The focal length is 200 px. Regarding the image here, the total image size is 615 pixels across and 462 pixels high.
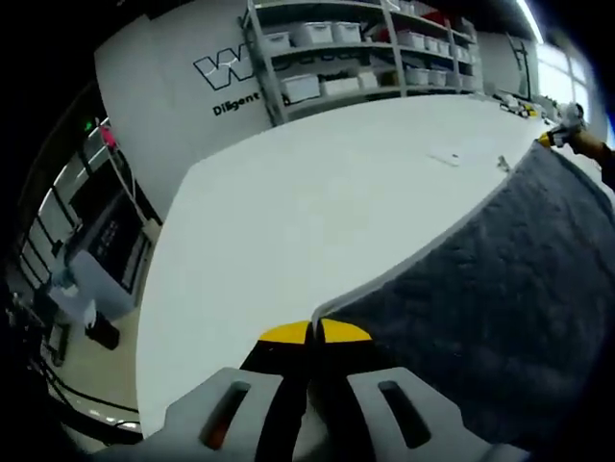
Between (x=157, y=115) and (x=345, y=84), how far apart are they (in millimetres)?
2055

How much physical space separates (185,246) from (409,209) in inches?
11.02

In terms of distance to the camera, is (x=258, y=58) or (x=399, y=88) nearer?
(x=258, y=58)

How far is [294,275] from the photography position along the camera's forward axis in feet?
0.55

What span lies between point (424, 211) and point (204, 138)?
2.29 m

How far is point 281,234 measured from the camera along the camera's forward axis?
0.21 meters

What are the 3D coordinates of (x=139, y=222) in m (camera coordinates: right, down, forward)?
(-1.796, -0.080, 1.584)

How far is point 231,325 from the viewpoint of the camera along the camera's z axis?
0.14m

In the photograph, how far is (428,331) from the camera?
101 millimetres

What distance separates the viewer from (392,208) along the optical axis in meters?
0.20

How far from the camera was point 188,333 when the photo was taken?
0.461 feet

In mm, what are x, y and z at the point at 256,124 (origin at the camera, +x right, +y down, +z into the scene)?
(-621, -1196, 2037)

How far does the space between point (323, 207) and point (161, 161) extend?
7.324 feet

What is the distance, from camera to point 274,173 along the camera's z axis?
1.102 feet

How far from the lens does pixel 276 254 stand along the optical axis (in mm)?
191

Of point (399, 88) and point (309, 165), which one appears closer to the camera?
point (309, 165)

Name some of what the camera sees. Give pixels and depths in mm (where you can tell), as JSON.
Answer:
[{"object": "white tabletop", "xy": [317, 192], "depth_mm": 254}, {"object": "dark grey towel", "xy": [500, 308]}, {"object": "white wall panel", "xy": [183, 86], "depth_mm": 1394}]

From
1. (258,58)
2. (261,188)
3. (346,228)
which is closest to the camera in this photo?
(346,228)
